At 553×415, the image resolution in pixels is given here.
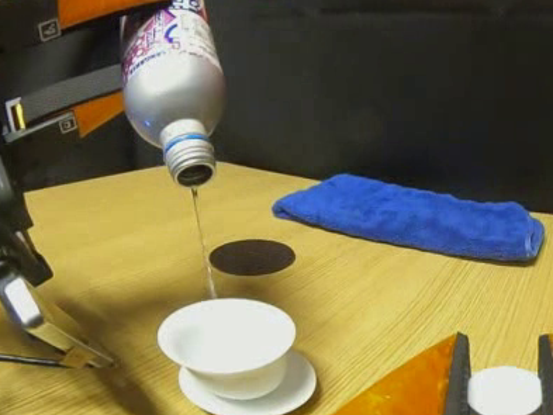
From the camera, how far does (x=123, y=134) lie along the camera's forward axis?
86.4 centimetres

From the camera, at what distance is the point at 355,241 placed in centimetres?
55.9

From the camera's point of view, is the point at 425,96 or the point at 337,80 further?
the point at 337,80

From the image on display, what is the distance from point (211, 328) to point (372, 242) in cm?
31.8

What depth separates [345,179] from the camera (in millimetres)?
702

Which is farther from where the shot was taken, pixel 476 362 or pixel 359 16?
pixel 359 16

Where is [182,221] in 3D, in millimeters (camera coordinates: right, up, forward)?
(-141, -26, 652)

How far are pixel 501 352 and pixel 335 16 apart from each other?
0.599 meters

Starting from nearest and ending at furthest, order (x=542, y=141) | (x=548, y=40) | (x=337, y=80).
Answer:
(x=548, y=40)
(x=542, y=141)
(x=337, y=80)

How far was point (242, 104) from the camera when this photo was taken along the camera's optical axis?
34.21 inches

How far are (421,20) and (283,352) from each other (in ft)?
1.758

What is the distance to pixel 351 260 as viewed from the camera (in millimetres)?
506

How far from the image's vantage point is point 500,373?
120 millimetres

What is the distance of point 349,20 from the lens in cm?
64.5

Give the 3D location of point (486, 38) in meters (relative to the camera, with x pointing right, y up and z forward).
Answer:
(0.262, 0.254, 0.503)

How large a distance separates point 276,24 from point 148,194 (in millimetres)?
401

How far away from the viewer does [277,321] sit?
27.4cm

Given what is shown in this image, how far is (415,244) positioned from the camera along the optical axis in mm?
519

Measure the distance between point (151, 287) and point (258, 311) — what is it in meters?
0.215

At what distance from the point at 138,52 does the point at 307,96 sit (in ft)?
1.669

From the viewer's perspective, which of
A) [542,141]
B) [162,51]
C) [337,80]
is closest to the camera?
[162,51]

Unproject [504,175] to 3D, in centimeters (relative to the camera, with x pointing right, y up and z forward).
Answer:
(31.6, 4.8, 56.6)

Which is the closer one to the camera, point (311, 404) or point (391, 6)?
point (311, 404)
